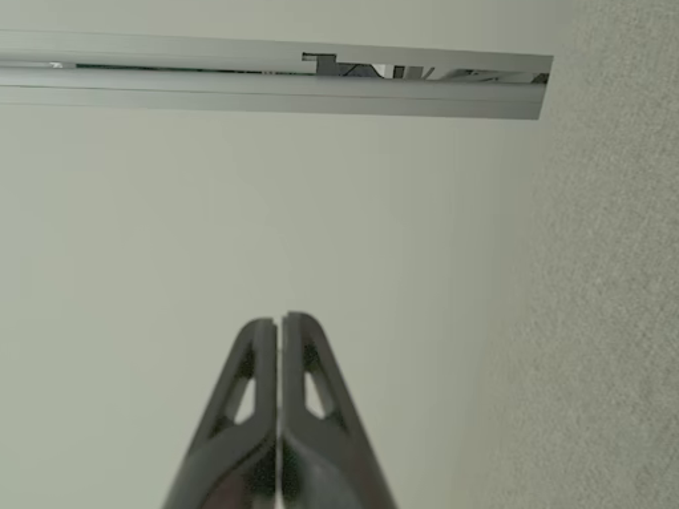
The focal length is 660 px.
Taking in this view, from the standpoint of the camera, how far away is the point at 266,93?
68.6cm

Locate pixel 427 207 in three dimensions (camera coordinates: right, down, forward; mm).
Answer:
(95, -52, 746)

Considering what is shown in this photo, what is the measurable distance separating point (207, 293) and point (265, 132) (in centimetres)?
20.6

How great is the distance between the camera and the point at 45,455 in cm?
86.5

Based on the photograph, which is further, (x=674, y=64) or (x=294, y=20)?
(x=294, y=20)

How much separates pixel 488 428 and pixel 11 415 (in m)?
0.68

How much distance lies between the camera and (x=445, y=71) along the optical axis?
27.63 inches

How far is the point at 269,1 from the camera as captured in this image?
65.1 centimetres

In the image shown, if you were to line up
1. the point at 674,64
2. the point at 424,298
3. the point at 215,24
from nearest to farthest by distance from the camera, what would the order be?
the point at 674,64
the point at 215,24
the point at 424,298

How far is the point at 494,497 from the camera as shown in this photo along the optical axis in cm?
39.9

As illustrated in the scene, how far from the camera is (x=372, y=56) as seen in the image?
681 millimetres

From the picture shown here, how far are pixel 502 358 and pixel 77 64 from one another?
52.4 centimetres

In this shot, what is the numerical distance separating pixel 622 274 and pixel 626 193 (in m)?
0.03

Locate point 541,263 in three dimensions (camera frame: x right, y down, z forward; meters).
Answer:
(0.106, 0.005, 0.361)

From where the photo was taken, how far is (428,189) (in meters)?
0.74

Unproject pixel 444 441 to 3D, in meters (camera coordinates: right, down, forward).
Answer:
(0.136, 0.248, 0.878)

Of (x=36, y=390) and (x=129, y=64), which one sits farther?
(x=36, y=390)

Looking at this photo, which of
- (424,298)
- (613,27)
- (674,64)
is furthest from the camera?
(424,298)

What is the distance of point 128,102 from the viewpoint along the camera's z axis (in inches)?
26.75

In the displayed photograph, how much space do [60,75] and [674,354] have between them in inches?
24.97

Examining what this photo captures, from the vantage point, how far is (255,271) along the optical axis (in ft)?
2.51

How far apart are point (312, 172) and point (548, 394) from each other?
441mm
